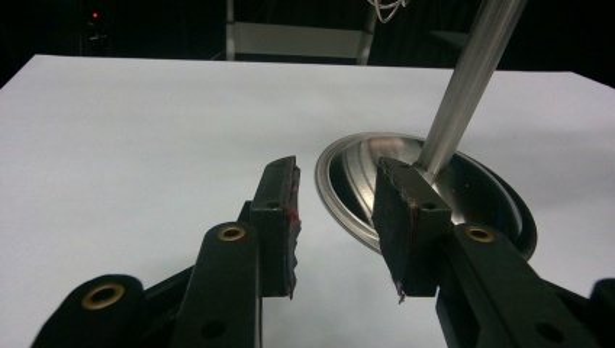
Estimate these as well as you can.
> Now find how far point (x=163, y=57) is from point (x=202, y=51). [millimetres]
Around 253 mm.
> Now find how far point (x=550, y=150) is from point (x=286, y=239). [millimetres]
Around 335 mm.
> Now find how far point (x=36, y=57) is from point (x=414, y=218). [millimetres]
Around 397 mm.
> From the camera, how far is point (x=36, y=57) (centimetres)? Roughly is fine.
I'd estimate 31 cm.
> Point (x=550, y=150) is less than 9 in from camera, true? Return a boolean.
false
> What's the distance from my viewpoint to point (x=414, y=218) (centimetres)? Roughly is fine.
Close to 7 cm.
